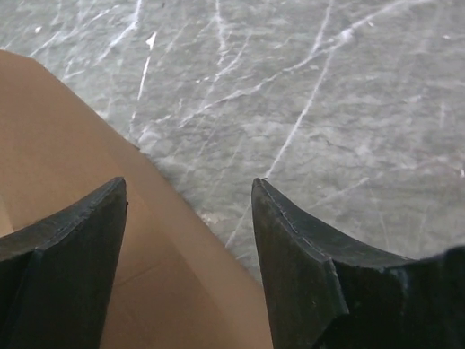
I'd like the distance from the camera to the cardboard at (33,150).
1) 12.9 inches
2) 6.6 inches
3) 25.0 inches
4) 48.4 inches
2) 6.6 inches
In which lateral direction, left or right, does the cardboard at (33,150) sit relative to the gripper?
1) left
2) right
1) left
